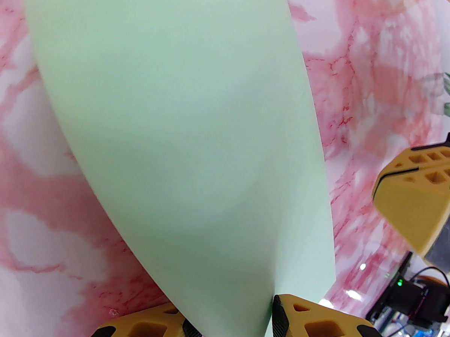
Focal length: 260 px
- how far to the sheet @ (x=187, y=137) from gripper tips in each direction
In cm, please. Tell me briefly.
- Roughly 0.6 centimetres left, 6.3 centimetres up and 0.1 centimetres forward.
